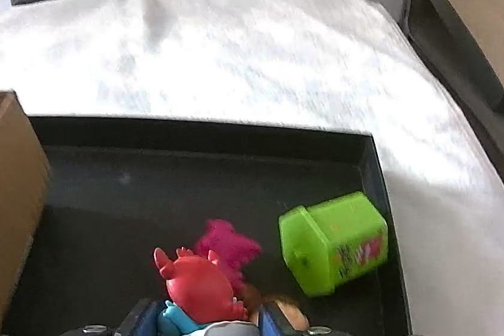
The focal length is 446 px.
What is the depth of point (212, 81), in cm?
44.4
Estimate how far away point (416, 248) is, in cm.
28.2
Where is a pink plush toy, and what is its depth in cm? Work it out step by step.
Location: (227, 246)
Opposite edges: (203, 234), (247, 266)
Span in the image = sqrt((247 - 203)^2 + (266 - 234)^2) = 54 px
Actual span: about 3.1 cm
Distance from the camera = focal length * actual span / span in the image = 446 * 3.1 / 54 = 25.6 cm
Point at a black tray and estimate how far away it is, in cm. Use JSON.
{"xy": [197, 150], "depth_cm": 34.4}
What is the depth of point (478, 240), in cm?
28.3
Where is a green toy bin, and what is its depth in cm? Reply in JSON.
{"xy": [335, 242], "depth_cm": 23.1}
